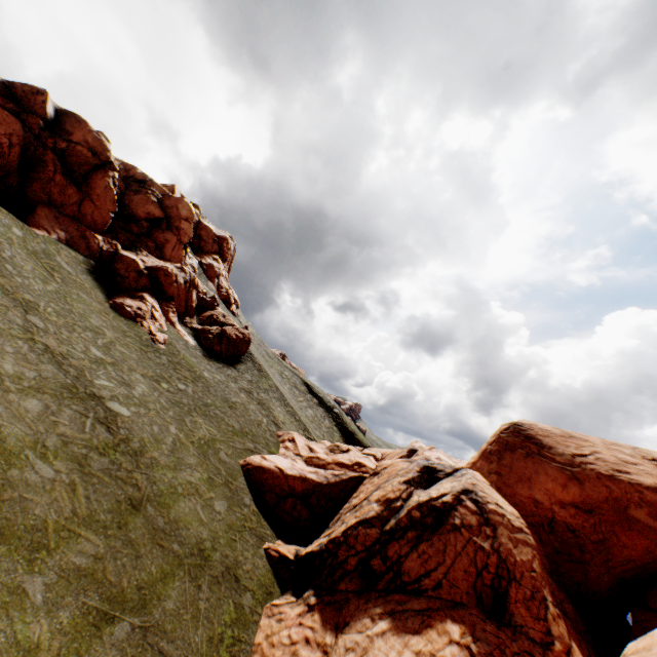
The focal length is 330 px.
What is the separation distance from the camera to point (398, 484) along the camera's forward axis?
66.6 ft

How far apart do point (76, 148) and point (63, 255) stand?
1126cm

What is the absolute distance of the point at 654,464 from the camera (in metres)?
18.8

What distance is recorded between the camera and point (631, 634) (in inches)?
544

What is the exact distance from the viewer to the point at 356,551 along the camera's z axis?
1756 cm

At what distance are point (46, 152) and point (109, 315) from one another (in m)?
16.2

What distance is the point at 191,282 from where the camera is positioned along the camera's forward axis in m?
41.9

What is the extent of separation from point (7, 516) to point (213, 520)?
9.81 meters

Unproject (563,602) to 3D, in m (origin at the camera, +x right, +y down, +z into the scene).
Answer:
(10.55, 12.31, 14.78)

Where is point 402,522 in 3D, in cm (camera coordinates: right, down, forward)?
(399, 1037, 1761)

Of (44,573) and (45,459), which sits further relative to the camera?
(45,459)

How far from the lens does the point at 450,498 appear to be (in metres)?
17.7

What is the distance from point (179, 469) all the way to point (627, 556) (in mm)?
24378

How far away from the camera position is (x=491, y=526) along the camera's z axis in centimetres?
1614

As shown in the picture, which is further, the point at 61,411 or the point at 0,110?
the point at 0,110

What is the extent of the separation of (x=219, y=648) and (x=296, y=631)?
3414 mm

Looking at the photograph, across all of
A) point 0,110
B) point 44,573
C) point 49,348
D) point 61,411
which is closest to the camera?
point 44,573

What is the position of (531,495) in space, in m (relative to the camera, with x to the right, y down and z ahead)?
(11.23, 9.24, 18.20)

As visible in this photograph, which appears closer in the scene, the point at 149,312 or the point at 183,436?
the point at 183,436

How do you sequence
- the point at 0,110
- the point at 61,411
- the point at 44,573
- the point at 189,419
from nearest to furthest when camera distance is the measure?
the point at 44,573 → the point at 61,411 → the point at 189,419 → the point at 0,110

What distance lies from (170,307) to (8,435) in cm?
2560

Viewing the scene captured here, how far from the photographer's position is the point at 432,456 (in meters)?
24.7

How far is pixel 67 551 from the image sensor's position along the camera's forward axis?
12.3 m
